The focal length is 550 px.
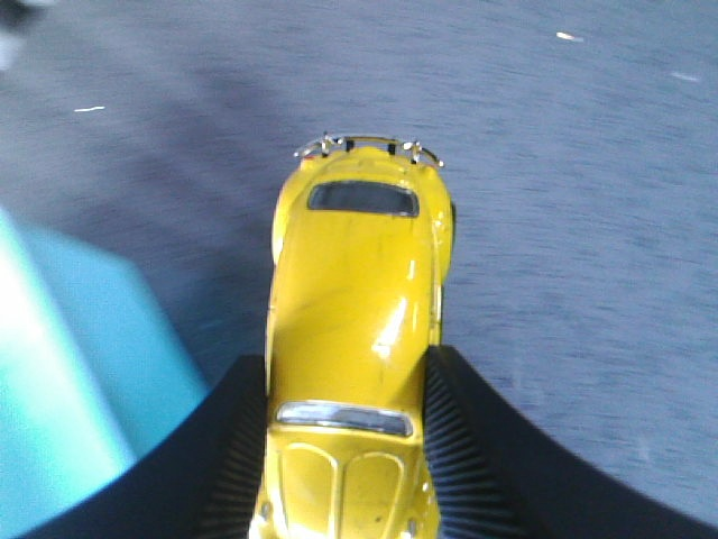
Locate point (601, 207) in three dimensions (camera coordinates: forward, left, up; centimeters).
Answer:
(29.3, -12.8, 2.0)

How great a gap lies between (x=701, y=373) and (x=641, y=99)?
0.465 ft

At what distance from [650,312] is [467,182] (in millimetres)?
117

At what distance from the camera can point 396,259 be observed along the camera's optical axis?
4.60 inches

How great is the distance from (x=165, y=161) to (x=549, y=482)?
1.255 ft

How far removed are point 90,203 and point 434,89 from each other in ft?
0.898

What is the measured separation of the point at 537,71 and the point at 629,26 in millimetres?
51

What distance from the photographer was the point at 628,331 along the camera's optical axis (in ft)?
0.916

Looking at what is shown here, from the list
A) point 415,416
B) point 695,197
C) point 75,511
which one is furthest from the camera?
point 695,197

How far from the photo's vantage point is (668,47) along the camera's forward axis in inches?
11.43

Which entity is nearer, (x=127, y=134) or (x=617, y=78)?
(x=617, y=78)

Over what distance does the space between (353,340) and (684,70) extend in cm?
26.6

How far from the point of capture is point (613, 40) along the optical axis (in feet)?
0.990

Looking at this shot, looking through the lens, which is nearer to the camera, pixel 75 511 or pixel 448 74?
pixel 75 511

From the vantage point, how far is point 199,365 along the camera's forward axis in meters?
0.353

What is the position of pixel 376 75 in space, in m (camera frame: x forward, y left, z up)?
(0.354, -0.011, 0.108)

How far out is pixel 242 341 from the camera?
0.355m

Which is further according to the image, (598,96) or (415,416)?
(598,96)

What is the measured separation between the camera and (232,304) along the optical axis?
36.3 cm

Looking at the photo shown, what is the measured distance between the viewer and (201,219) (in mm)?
383

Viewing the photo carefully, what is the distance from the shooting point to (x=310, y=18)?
1.244 ft

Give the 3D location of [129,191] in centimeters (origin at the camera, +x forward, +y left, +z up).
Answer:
(41.1, 17.1, 3.9)

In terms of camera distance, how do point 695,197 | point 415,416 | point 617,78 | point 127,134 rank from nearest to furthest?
1. point 415,416
2. point 695,197
3. point 617,78
4. point 127,134
